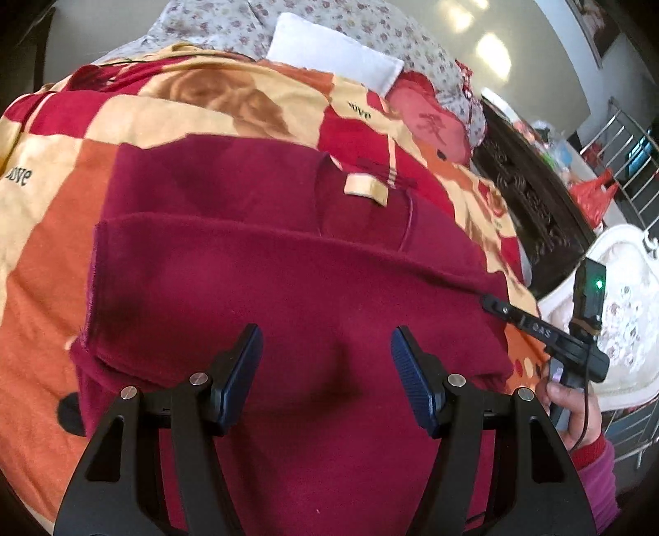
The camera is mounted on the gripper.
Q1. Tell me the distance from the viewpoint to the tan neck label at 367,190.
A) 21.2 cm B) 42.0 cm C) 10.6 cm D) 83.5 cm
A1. A

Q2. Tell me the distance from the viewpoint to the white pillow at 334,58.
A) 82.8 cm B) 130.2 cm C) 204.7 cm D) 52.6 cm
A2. D

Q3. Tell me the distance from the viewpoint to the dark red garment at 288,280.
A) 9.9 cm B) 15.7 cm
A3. B

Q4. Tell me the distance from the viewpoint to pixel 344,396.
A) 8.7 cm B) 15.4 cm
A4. B

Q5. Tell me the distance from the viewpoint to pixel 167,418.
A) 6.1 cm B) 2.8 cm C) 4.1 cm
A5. A

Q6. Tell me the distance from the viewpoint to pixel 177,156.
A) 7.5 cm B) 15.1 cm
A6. B

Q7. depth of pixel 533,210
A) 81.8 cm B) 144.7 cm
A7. A

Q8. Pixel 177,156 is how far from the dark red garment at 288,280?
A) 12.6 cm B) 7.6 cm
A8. A

